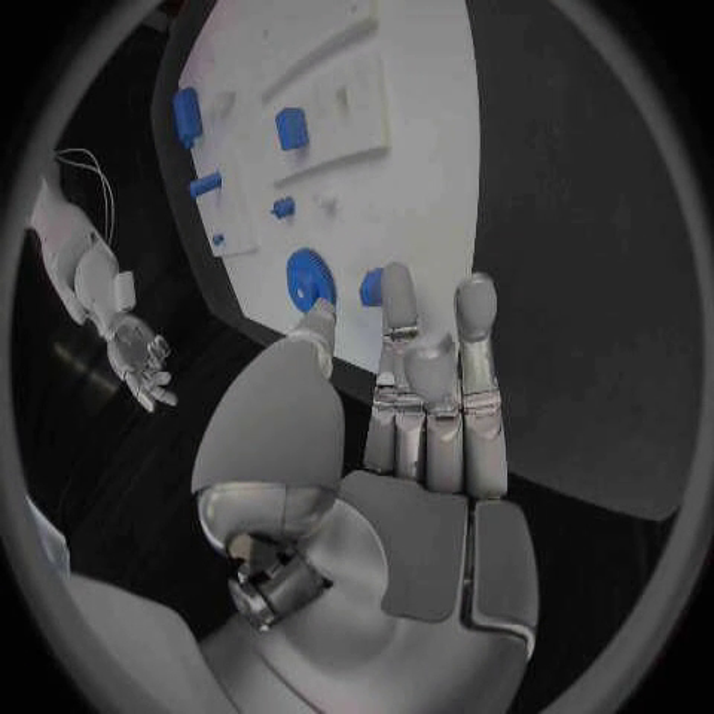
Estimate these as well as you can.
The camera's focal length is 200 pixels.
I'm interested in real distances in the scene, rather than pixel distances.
Going straight from point column 198, row 232 to point column 446, row 231 covers forty-seven centimetres.
The difference in camera distance, point column 186, row 420 minus point column 417, row 171, is sixty-six centimetres.
Going straight from point column 469, row 162 to point column 375, row 314 covers twelve centimetres.
Of the pair point column 198, row 232 and point column 375, row 314, the one farther out is point column 198, row 232.
Out of point column 197, row 258 and point column 469, row 162, closest to the camera is point column 469, row 162.
The estimated depth of point column 446, row 231 from the camera is eleven centimetres.
